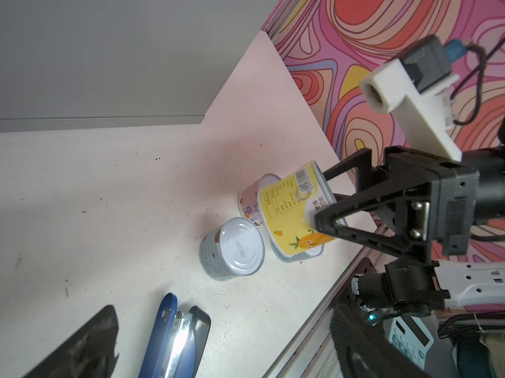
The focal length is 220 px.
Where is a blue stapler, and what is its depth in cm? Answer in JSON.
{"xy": [177, 341], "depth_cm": 24.6}
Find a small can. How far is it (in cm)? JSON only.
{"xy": [232, 246], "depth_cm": 29.3}
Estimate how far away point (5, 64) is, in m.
0.20
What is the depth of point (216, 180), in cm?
39.8
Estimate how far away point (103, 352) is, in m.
0.09
